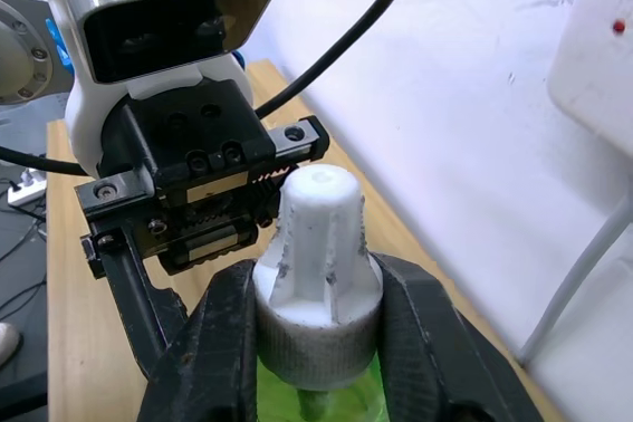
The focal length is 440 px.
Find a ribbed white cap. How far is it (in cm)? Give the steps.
Pixel: (316, 275)
Edge pixels: (317, 164), (317, 390)
Size in the image = 390 − 164 = 226 px
Actual size ≈ 4.4 cm
Distance from the camera = focal length × actual size ÷ size in the image = 440 × 4.4 ÷ 226 = 8.6 cm
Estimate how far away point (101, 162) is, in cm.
14.9
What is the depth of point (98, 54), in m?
0.099
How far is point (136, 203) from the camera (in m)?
0.126
